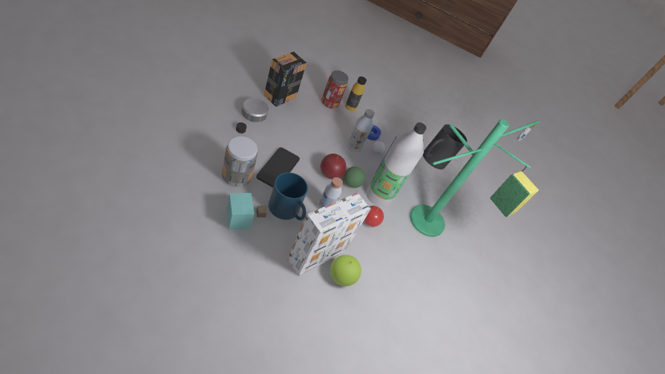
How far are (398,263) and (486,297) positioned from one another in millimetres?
275

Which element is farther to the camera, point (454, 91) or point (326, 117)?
point (454, 91)

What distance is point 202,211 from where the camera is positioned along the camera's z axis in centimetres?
123.0

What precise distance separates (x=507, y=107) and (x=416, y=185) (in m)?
0.754

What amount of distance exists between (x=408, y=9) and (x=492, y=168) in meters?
0.932

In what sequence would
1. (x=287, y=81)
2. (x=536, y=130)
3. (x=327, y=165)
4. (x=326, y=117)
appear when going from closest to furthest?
(x=327, y=165), (x=287, y=81), (x=326, y=117), (x=536, y=130)

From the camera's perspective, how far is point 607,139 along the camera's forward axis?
207.6 centimetres

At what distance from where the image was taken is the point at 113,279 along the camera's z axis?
105.2 centimetres

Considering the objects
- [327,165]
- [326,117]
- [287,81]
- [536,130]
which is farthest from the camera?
[536,130]

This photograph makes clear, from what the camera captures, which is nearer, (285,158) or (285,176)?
(285,176)

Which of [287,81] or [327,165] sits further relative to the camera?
[287,81]

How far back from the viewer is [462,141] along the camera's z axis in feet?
4.067

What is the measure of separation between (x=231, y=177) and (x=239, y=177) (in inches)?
0.93

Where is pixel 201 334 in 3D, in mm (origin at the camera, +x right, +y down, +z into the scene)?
(-294, 331, 1033)

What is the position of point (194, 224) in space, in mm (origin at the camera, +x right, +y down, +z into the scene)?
(-361, 98, 1200)

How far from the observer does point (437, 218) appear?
4.748 feet

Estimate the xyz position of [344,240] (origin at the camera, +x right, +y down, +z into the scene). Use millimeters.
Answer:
(30, 140, 1195)

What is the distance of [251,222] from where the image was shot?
3.993ft

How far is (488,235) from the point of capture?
148.6 centimetres

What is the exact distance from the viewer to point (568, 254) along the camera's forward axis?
1538 mm

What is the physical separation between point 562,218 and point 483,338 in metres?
0.654

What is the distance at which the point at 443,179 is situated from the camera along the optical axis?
5.211 ft

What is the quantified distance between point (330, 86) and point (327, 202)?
47.5 centimetres
